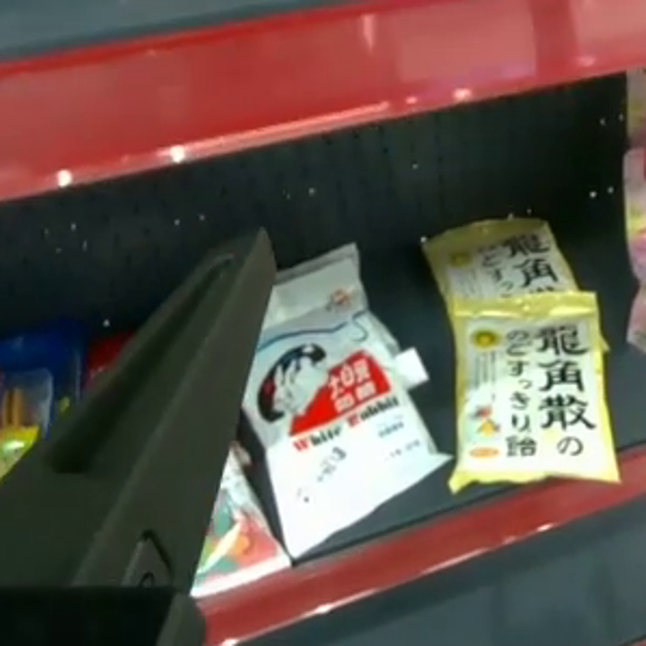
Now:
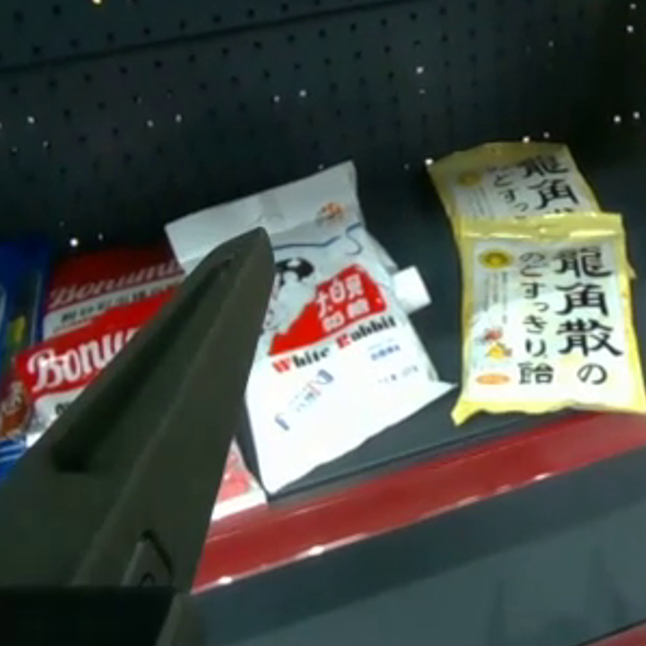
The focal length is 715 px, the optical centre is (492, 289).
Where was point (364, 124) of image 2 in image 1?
[364, 210]
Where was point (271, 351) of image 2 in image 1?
[291, 431]
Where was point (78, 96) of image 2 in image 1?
[115, 204]
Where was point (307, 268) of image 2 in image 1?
[320, 354]
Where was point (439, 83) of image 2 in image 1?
[432, 173]
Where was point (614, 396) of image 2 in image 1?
[589, 466]
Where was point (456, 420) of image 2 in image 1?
[453, 489]
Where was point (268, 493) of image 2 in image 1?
[292, 558]
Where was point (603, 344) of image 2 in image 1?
[579, 418]
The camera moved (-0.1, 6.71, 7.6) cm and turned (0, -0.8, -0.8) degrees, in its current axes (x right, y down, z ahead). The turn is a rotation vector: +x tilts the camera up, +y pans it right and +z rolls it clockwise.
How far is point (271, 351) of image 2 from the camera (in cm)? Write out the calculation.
Same point in image 1: (291, 431)
Lens distortion: small
Corrected for the turn = (291, 431) rotated by (0, 0.8, 0.8) degrees = (300, 428)
Shift in y = 428 - 351 = 77 px
Pixels from centre = 428 - 289 = 139 px
Depth = (focal length * move down - pixels from centre * move ahead) / shift = (715 * 6.71 - 139 * 7.6) / 77 = (4797.65 - 1056.4) / 77 = 3741.25 / 77 = 48.6 cm
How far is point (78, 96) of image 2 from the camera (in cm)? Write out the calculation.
Same point in image 1: (115, 204)
Lens distortion: small
Corrected for the turn = (115, 204) rotated by (0, 0.8, 0.8) degrees = (129, 199)
Shift in y = 199 - 96 = 103 px
Pixels from centre = 199 - 289 = -90 px
Depth = (focal length * move down - pixels from centre * move ahead) / shift = (715 * 6.71 - (-90) * 7.6) / 103 = (4797.65 - (-684)) / 103 = 5481.65 / 103 = 53.2 cm
